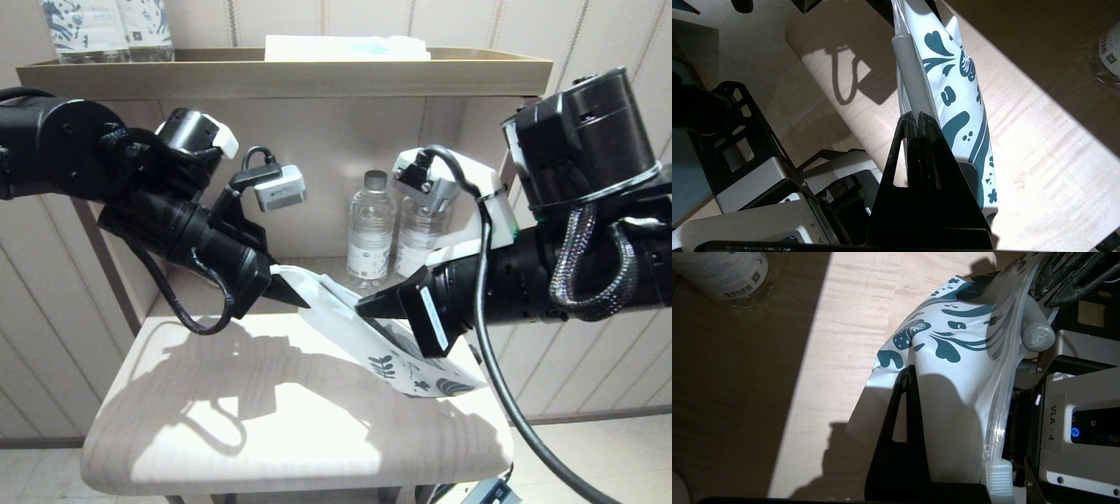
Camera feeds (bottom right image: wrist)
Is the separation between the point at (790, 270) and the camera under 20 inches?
yes
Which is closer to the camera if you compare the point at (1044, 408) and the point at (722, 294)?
Weighing the point at (1044, 408) against the point at (722, 294) for camera distance, the nearer is the point at (722, 294).
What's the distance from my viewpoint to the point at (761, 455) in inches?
Looking through the camera, the point at (761, 455) is about 8.5 inches away.
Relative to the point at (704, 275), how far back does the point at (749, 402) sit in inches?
The range offset of the point at (749, 402) beyond the point at (704, 275) is 1.5 inches.
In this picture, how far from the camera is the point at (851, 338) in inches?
Relative to the camera, the point at (851, 338) sits at a depth of 9.9 inches.
